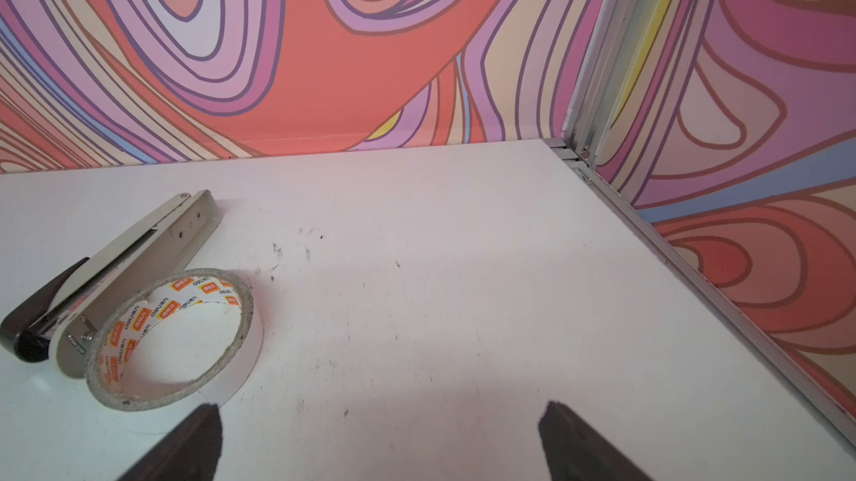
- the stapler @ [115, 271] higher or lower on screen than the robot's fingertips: Higher.
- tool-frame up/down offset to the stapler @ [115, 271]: 37mm down.
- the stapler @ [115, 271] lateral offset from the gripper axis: 164mm left.
